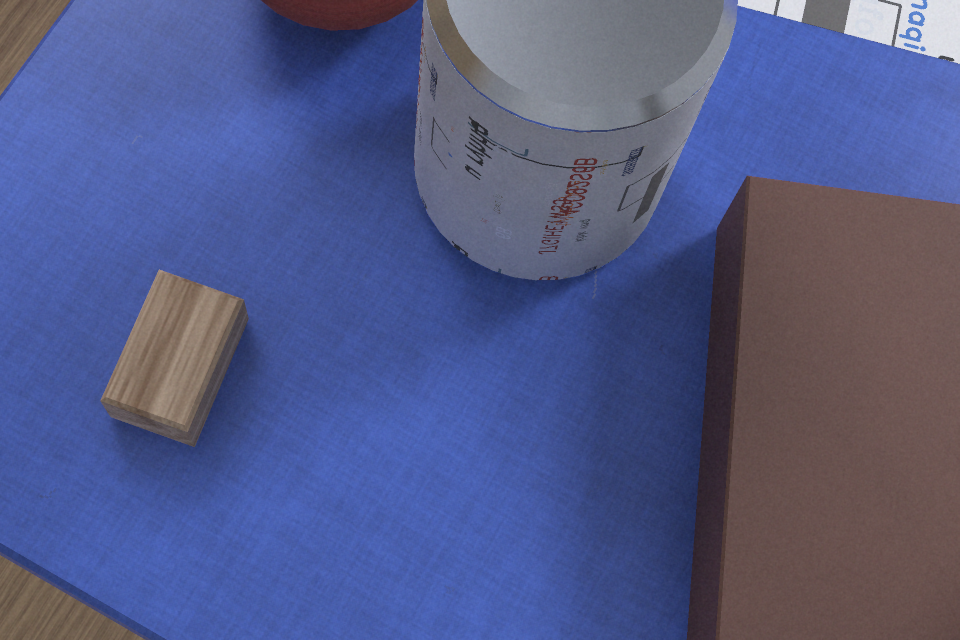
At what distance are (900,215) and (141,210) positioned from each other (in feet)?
0.708

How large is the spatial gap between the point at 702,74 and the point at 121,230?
18.4 centimetres

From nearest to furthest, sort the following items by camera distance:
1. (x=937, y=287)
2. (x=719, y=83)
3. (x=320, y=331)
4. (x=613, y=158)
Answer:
(x=613, y=158) < (x=937, y=287) < (x=320, y=331) < (x=719, y=83)

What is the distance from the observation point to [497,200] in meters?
0.401

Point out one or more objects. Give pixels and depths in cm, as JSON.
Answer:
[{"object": "block", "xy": [175, 358], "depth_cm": 41.9}]

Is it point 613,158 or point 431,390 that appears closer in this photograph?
point 613,158

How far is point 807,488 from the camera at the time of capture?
397 mm

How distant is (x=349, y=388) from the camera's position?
17.30 inches

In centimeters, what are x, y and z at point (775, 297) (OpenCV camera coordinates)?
(7.9, -0.6, 41.3)

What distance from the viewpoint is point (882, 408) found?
40.5cm

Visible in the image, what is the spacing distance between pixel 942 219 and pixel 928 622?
11.0cm

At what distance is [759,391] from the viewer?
404mm

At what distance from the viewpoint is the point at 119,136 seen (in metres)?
0.459

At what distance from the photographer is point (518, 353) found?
0.446 metres

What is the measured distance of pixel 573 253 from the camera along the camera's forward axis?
1.409 feet

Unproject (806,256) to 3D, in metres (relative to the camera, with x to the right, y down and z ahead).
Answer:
(0.088, -0.017, 0.417)

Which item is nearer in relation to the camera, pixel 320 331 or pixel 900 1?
pixel 320 331

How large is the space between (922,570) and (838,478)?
1.21 inches
